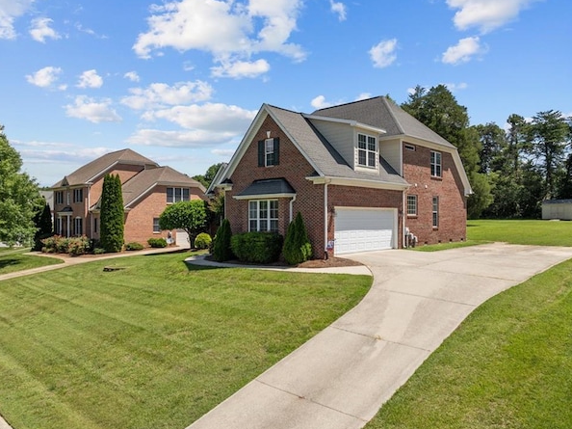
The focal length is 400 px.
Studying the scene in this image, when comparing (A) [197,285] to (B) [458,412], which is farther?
(A) [197,285]

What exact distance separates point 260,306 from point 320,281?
8.04 feet

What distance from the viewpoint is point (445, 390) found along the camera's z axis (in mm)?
6071

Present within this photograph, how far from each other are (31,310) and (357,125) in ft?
50.4

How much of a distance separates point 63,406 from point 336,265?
10.3 m

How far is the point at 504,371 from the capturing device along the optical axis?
21.0 feet

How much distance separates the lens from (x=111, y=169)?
118ft

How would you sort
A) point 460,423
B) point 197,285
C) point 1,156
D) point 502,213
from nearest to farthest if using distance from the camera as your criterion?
point 460,423, point 197,285, point 1,156, point 502,213

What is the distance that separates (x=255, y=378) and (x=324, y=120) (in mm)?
14961

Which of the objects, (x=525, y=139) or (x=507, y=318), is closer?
(x=507, y=318)

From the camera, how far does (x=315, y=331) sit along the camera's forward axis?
29.4 ft

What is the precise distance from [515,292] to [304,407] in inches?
280

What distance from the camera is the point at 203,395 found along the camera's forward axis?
6.89 metres

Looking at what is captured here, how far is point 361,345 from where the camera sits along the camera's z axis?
8022mm

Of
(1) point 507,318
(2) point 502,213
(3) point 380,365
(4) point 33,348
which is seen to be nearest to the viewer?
(3) point 380,365

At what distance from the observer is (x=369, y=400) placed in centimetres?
611

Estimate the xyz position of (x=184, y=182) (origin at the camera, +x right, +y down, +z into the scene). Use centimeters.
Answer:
(-897, -281, 3520)

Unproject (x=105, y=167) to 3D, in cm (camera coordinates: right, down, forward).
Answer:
(-1627, -426, 3589)

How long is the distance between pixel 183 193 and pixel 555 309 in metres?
31.0

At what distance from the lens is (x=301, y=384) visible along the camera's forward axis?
6.82 metres

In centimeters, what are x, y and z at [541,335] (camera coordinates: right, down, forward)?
(480, 228, 753)

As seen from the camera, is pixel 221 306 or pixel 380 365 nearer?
pixel 380 365

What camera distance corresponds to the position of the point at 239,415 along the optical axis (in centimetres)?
609
